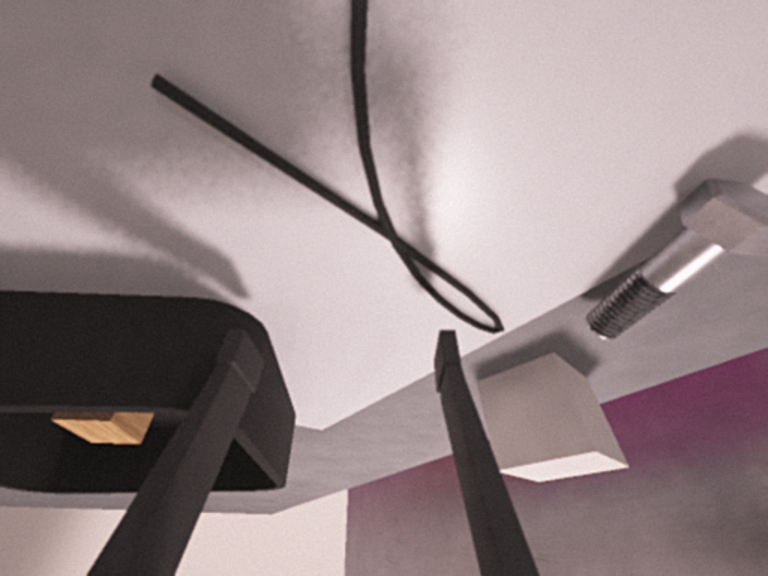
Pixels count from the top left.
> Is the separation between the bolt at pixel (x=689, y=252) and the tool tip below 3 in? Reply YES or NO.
NO.
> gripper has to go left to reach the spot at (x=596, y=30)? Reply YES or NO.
NO.
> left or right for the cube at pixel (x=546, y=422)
right
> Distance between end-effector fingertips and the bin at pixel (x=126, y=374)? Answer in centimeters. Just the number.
8.4
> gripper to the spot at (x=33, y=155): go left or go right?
left
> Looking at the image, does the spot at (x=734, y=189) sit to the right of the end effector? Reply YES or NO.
YES.
